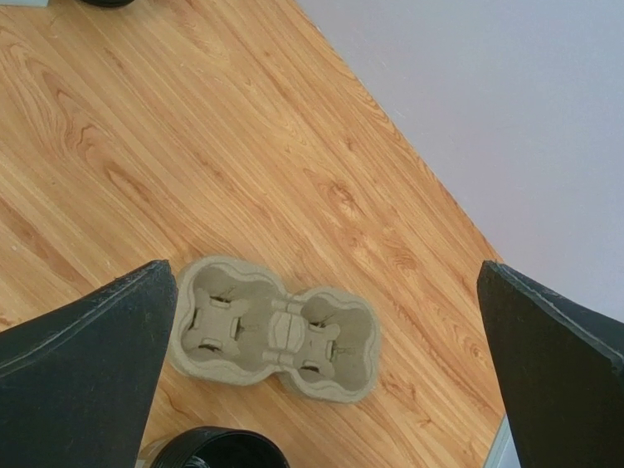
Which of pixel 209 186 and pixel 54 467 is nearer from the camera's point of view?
pixel 54 467

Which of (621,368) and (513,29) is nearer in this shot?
(621,368)

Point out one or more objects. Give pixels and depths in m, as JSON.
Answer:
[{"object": "beige moulded-cardboard two-well tray", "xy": [277, 329], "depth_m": 0.488}]

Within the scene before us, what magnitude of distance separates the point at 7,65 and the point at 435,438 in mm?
594

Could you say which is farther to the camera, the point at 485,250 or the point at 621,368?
the point at 485,250

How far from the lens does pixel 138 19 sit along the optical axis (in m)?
0.559

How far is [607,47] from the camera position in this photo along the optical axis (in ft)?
1.677

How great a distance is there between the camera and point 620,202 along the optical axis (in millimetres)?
615

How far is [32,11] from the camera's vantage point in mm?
502

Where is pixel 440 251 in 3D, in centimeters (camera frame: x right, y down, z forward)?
(17.3, 2.3, 71.7)

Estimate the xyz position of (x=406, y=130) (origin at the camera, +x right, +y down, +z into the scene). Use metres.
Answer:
(0.130, -0.143, 0.727)

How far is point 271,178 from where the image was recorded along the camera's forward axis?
600 millimetres

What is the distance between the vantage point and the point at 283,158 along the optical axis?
616 millimetres

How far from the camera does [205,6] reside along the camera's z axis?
60.9 cm

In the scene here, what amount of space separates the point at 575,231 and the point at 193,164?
1.584ft

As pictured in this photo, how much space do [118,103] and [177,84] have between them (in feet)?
0.224

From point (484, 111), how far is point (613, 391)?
60.9 cm

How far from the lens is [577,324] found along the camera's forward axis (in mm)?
94
